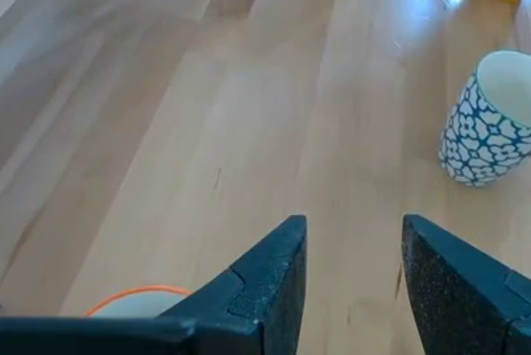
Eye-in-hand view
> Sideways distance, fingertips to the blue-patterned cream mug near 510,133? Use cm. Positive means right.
14.0
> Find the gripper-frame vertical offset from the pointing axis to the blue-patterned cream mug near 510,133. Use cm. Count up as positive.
-3.9
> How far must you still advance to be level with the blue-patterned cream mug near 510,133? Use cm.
21.5
